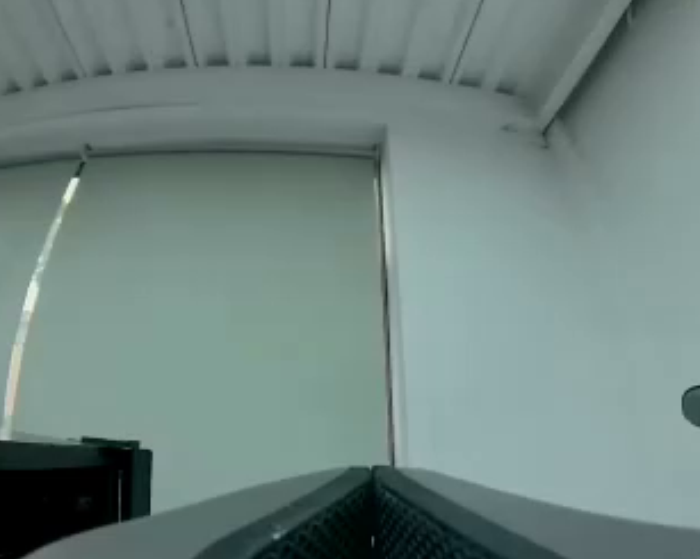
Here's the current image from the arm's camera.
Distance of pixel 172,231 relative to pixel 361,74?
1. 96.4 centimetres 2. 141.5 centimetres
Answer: 2
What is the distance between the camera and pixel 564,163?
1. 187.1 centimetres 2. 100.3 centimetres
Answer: 1
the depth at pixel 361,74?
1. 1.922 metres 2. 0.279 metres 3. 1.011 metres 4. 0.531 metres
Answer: 1
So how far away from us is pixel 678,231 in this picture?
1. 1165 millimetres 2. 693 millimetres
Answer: 1
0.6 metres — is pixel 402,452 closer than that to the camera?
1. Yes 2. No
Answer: 2
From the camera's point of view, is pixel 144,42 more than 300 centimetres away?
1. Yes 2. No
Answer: 2
